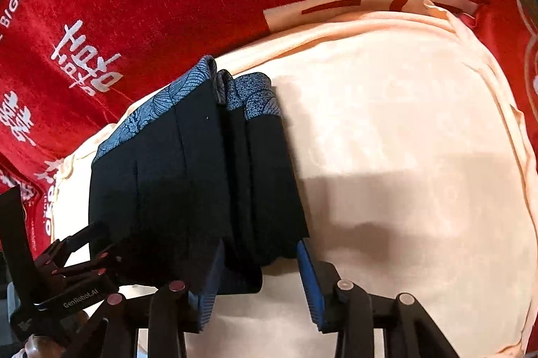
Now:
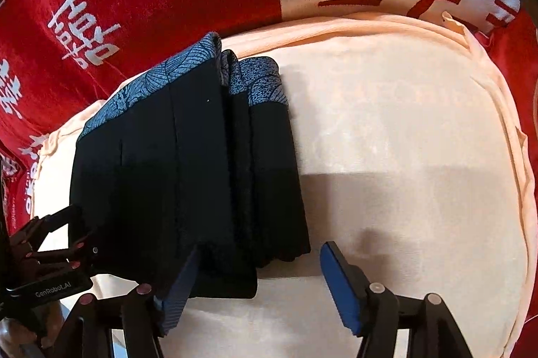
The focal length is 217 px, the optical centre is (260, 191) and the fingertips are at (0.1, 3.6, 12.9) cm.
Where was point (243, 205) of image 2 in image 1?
[242, 210]
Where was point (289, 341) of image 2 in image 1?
[298, 338]
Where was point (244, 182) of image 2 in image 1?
[243, 189]
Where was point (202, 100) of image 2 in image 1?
[203, 118]
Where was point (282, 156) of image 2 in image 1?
[278, 163]
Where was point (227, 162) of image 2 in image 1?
[228, 173]
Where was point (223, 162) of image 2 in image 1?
[225, 173]
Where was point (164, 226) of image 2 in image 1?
[177, 235]
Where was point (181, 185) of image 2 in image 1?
[191, 197]
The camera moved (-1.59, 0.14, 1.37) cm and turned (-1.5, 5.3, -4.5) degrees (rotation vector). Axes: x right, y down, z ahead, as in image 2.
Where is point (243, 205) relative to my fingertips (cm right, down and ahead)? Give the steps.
Match in image 1: (242, 210)
Lens distortion: small
With the camera's turn undone = (242, 210) rotated by (1.5, -5.3, 4.5) degrees = (220, 202)
Shift in x = 220 - 243 = -23 px
Pixels from centre = 220 - 260 = -40 px
Depth = (focal length · move right - pixels from centre · move ahead) / shift = (217 · (-1.59) - (-40) · 1.37) / (-23) = (-345.03 - (-54.8)) / (-23) = -290.23 / (-23) = 12.6 cm
Right of the camera = (x - centre x) · depth / focal length = (243 - 260) · 12.6 / 217 = -1.0 cm
Down from the camera = (y - centre y) · depth / focal length = (205 - 191) · 12.6 / 217 = 0.8 cm
From the fingertips = (right, down, depth) - fingertips = (-1.0, 0.8, 12.6) - (0.1, 3.6, 12.9) = (-1.1, -2.8, -0.3) cm
If I closed now, would that point be between the fingertips? no
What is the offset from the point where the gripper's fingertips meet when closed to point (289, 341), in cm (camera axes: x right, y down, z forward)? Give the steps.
Match in image 1: (298, 338)
Lens distortion: large, but it mostly cancels out here
With the camera's turn undone = (298, 338) rotated by (1.5, -5.3, 4.5) degrees = (266, 330)
Shift in x = 266 - 289 = -23 px
Pixels from centre = 266 - 260 = 6 px
Depth = (focal length · move right - pixels from centre · move ahead) / shift = (217 · (-1.59) - 6 · 1.37) / (-23) = (-345.03 - 8.22) / (-23) = -353.25 / (-23) = 15.4 cm
Right of the camera ≈ 2.5 cm
Down from the camera ≈ 13.1 cm
From the fingertips = (right, down, depth) - fingertips = (2.5, 13.1, 15.4) - (0.1, 3.6, 12.9) = (2.4, 9.5, 2.5) cm
If I closed now, would that point be between the fingertips? no
